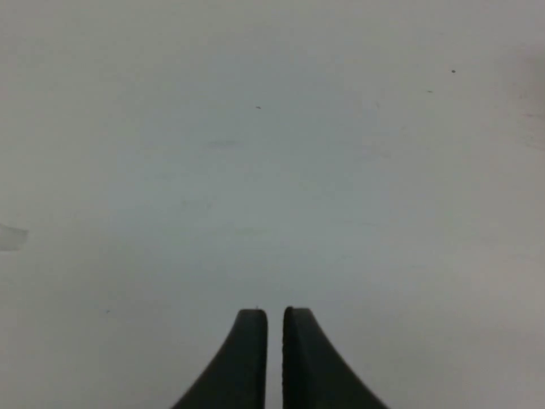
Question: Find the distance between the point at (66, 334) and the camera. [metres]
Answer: Looks like 0.220 metres.

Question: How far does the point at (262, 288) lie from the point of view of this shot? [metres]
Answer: About 0.253 metres.

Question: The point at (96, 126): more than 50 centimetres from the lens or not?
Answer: No

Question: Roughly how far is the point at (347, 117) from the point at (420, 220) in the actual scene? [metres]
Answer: Roughly 0.101 metres in a straight line.

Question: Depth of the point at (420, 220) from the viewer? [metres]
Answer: Around 0.306 metres.

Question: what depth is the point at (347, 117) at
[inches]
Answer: Estimated at 14.6 inches.

